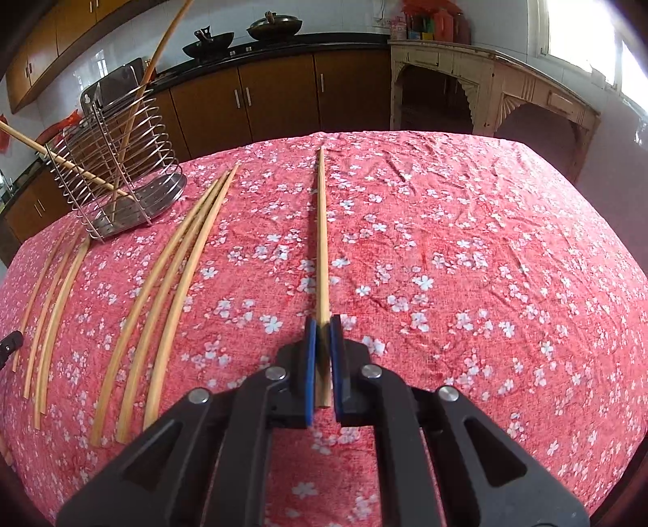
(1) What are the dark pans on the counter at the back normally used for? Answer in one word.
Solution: Cooking
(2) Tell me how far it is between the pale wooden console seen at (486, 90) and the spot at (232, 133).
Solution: 118.1 cm
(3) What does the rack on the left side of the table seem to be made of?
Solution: Metal wire
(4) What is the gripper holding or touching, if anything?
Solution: A thin wooden stick
